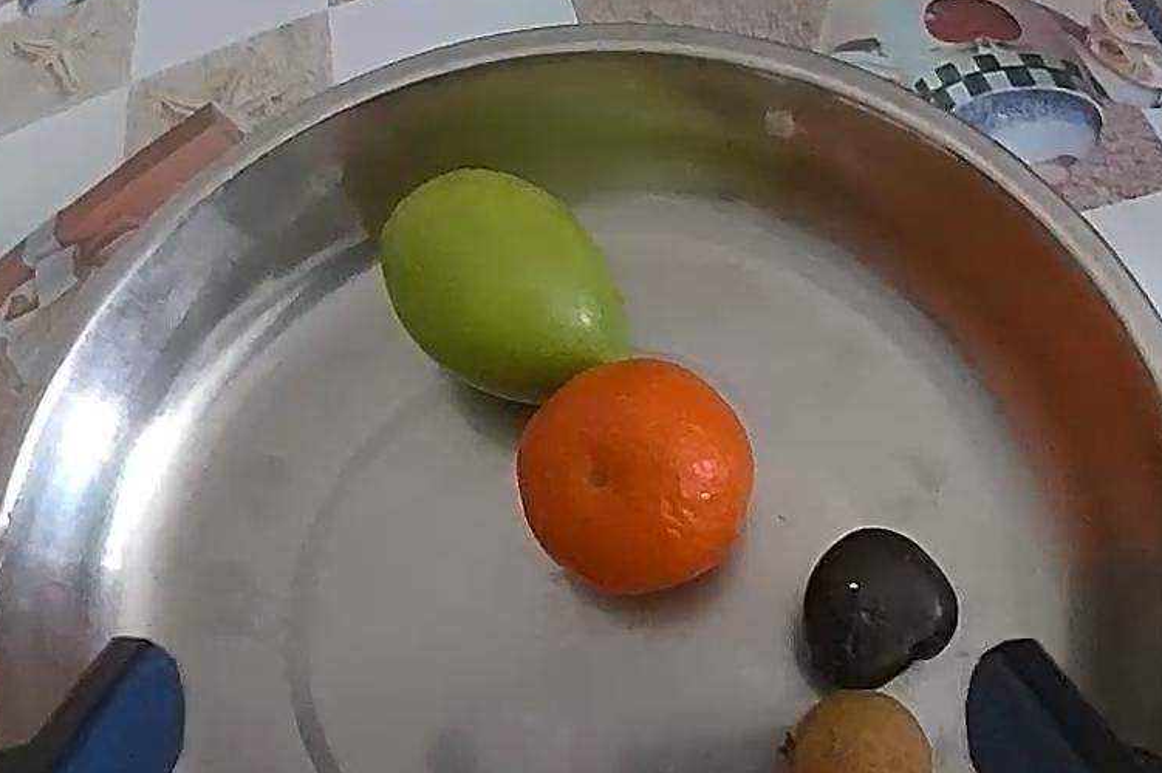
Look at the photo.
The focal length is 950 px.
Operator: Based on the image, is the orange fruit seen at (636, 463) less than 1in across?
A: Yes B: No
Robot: B
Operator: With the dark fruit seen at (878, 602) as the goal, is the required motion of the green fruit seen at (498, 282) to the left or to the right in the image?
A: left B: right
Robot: B
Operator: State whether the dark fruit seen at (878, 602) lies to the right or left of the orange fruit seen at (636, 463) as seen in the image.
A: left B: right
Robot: B
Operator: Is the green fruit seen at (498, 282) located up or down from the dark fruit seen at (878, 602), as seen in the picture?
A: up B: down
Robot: A
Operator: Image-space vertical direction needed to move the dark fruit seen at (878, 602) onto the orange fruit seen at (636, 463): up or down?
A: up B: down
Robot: A
